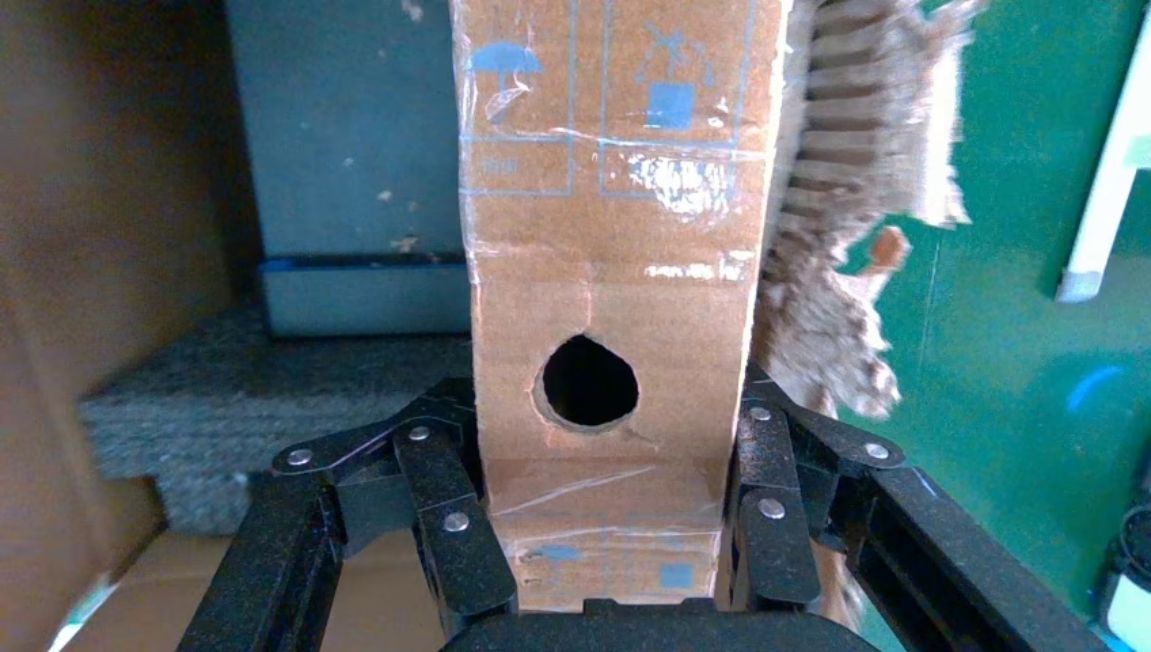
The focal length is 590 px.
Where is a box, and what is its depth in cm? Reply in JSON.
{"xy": [616, 91], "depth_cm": 9.3}
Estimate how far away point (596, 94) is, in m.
0.09
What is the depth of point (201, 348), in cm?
32.1
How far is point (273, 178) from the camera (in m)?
0.33
